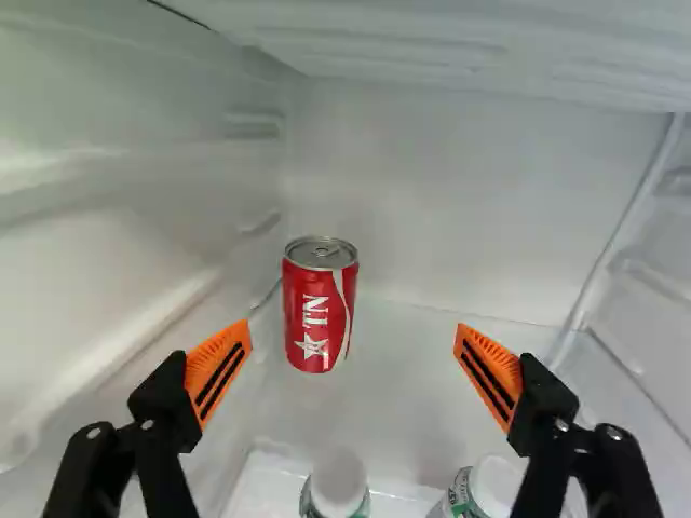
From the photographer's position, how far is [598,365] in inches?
11.15

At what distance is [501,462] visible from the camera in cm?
19.8

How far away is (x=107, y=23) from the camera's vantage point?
0.317ft

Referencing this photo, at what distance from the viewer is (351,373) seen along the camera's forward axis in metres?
0.39

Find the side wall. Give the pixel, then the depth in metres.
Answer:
[120, 206], 0.119 metres

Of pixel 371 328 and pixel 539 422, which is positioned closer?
pixel 539 422

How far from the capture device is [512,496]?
182 mm

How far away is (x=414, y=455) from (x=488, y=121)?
1.329 feet

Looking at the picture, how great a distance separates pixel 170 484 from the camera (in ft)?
0.27

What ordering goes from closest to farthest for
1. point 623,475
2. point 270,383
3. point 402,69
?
point 623,475
point 402,69
point 270,383

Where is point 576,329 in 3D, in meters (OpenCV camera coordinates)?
(0.269, 0.072, 0.314)

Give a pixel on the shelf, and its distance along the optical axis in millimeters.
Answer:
(404, 379), 382 millimeters

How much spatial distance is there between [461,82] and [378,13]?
0.14 metres

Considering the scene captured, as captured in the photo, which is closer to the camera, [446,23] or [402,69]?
[446,23]

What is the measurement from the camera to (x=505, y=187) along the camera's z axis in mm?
266

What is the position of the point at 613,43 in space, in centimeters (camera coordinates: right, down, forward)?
(9.6, -8.6, 9.1)

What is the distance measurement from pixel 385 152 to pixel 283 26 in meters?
0.16

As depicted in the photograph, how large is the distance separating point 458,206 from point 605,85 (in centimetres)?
14.3

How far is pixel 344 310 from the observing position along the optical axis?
19.3 centimetres
